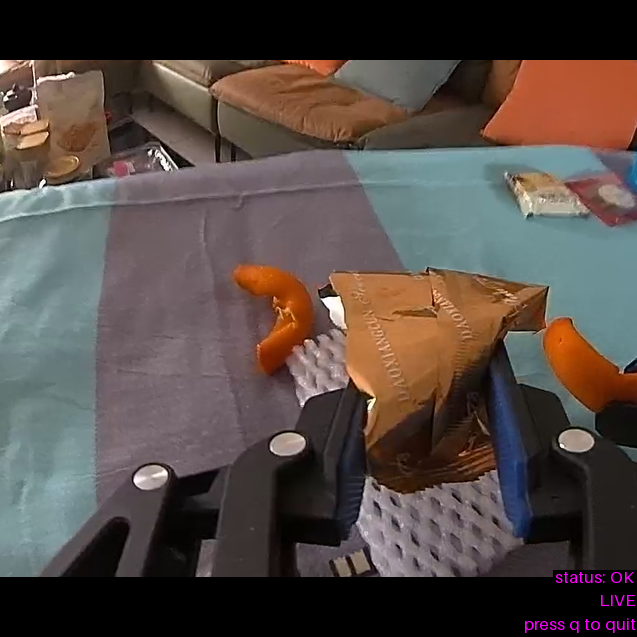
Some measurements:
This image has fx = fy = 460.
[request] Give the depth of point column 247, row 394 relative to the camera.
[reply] 19.5 cm
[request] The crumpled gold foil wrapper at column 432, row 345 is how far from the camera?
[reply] 11.2 cm
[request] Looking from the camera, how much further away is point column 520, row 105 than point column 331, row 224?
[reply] 84.5 cm
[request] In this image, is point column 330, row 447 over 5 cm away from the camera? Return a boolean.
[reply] True
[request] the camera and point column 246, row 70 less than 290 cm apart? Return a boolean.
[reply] True
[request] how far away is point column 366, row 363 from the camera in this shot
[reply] 11.3 cm
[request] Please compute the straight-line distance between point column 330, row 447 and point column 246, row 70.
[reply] 177.4 cm
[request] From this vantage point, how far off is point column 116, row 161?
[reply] 92.6 cm
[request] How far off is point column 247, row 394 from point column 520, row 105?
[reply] 128.4 cm
